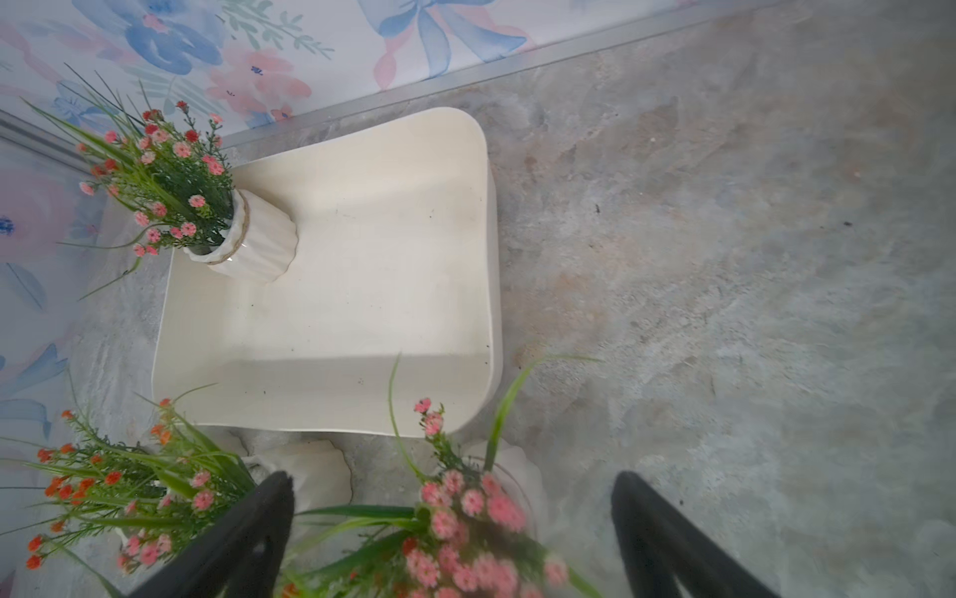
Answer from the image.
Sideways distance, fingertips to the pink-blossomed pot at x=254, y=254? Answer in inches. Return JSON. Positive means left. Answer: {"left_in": 8.9}
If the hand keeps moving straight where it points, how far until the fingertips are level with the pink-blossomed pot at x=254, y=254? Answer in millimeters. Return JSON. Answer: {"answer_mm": 283}
